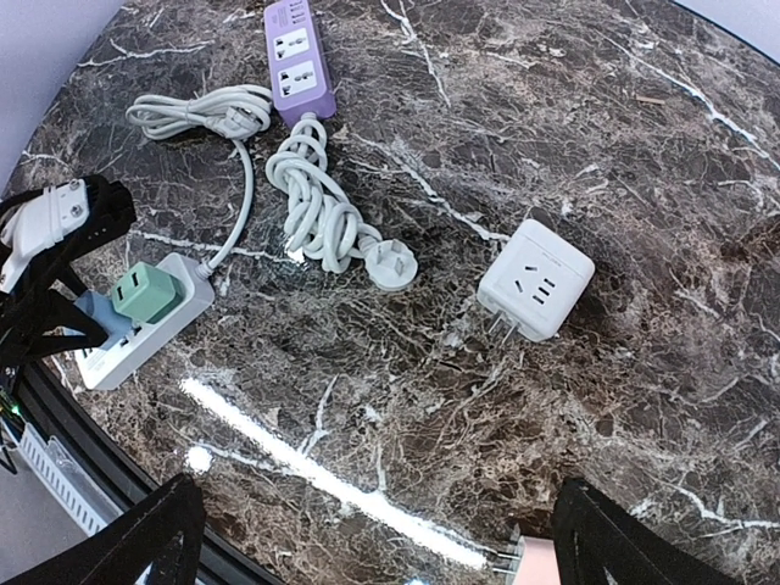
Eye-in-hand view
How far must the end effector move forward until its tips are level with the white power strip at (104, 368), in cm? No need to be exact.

19 centimetres.

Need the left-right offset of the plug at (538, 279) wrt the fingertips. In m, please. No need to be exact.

Right by 0.10 metres.

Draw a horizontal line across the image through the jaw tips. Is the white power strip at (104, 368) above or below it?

Above.

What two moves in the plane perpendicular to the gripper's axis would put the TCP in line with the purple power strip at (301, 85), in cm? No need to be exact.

Left by 7 centimetres, then up by 11 centimetres.

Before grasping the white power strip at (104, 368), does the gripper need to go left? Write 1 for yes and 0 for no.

1

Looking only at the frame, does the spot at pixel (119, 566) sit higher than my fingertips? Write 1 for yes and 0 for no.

0.

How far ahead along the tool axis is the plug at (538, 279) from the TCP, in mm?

159 millimetres.

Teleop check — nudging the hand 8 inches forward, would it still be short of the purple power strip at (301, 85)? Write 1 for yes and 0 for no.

1

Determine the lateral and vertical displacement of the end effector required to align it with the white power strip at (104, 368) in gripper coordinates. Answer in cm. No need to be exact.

Left by 25 centimetres, then down by 11 centimetres.

